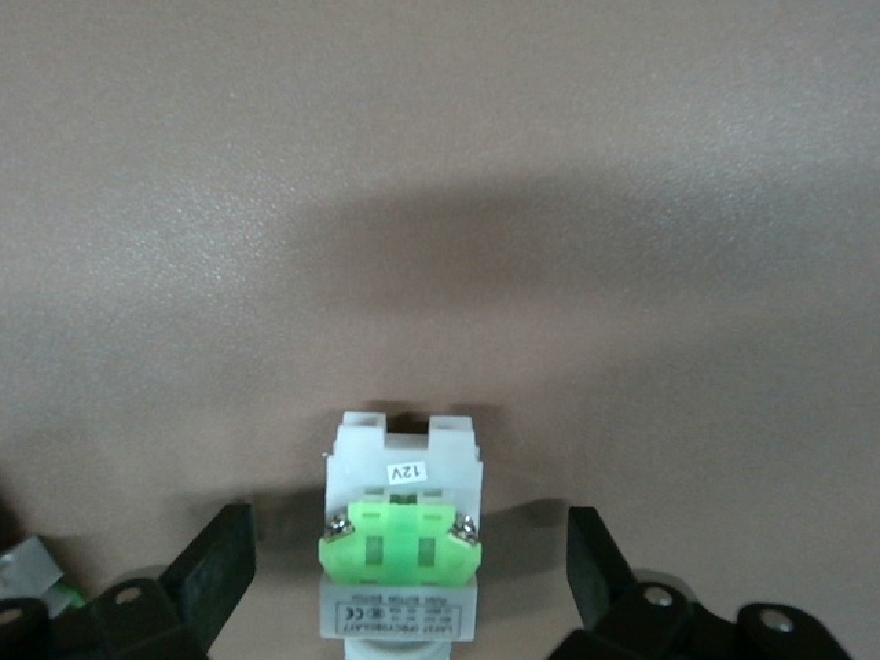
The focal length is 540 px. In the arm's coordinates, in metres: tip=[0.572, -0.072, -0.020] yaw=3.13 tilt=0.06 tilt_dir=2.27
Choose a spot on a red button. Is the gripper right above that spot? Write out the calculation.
Red button: pixel (403, 556)
Where the gripper would land: (410, 536)
Gap right in the picture ≈ 0.000 m
Gap up in the picture ≈ 0.017 m (measured parallel to the ground, though from here the point appears below the landing spot)
Picture right, in the arm's axes = (cos(yaw), sin(yaw)) = (cos(3.13), sin(3.13)) = (-1.000, 0.012)
Picture up, in the arm's axes = (-sin(yaw), cos(yaw)) = (-0.012, -1.000)
Move = gap right * picture right + gap up * picture up = 0.000 * (-1.000, 0.012) + 0.017 * (-0.012, -1.000) = (0.000, -0.017) m
Goal = tip + move = (0.572, -0.072) + (0.000, -0.017) = (0.572, -0.089) m
Length of the move = sqrt(0.000^2 + (-0.017)^2) = 0.017 m
Lined up (within 0.02 m)? 0.017 < 0.02, so yes
